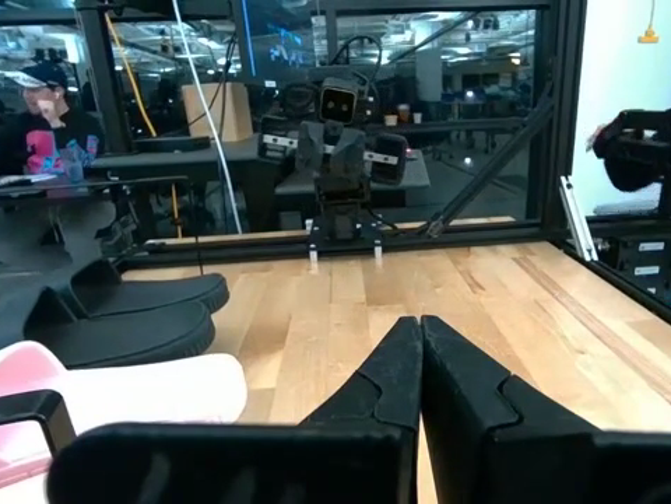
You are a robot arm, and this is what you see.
The distance between the camera and the surface at (582, 360) comes out to 41.4 cm.
Looking at the surface at (659, 202) and the surface at (136, 290), what sits nearer the lens is the surface at (136, 290).
The surface at (364, 300) appears at a camera distance of 59.0 cm.
The distance between the camera and the surface at (351, 412) comes out to 6.1 cm.
